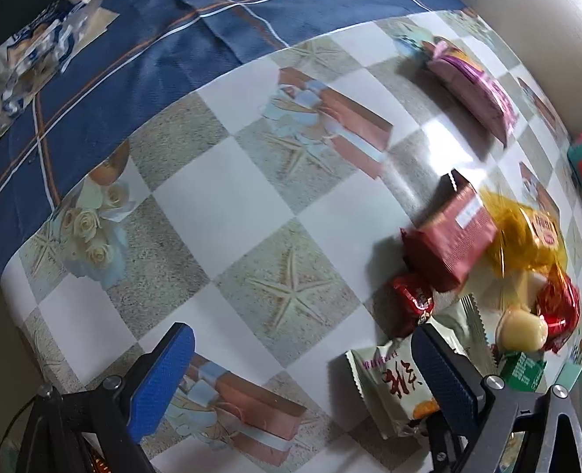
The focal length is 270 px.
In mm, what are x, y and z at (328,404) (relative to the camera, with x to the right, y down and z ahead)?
(22, 103, 142)

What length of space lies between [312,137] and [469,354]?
167 mm

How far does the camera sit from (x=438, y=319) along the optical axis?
14.1cm

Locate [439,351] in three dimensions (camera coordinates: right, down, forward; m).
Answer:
(0.054, 0.042, 0.081)

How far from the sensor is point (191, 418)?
0.129 metres

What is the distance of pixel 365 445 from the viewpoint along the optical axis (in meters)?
0.140

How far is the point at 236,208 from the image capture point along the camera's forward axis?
15.3cm

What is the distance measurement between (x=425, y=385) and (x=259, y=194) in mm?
146

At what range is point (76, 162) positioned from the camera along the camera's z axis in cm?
14.4

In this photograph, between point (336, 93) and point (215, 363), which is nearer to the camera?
point (215, 363)

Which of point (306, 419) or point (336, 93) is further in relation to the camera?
point (336, 93)

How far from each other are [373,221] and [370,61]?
13.9cm

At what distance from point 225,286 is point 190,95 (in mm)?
131

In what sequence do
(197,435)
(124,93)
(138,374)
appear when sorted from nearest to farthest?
1. (138,374)
2. (197,435)
3. (124,93)

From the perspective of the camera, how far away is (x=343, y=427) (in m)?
0.141

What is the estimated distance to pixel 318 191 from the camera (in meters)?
0.160

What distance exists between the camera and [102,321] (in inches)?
5.20

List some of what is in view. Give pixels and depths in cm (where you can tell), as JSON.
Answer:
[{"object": "checkered seaside-print cloth", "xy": [223, 193], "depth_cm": 15.3}, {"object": "blue-and-white bag", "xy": [39, 49]}, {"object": "blue plaid cloth", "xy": [170, 27]}]
